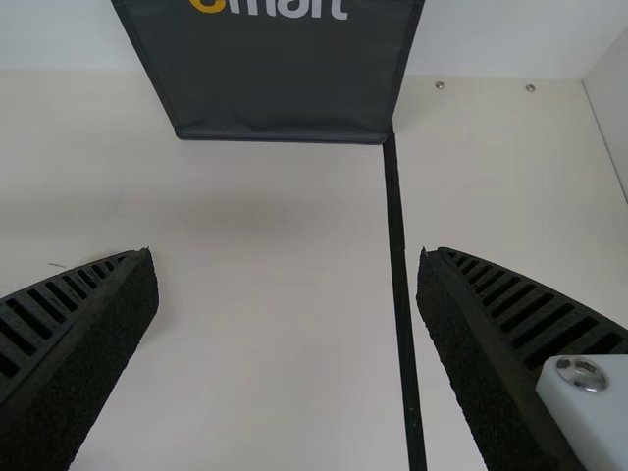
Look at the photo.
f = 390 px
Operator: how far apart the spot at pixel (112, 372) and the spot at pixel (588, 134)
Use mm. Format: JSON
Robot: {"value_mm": 678}
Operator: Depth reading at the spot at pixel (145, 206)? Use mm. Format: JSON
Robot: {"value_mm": 493}
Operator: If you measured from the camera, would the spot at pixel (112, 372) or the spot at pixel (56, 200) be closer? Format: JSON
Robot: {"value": "spot at pixel (112, 372)"}
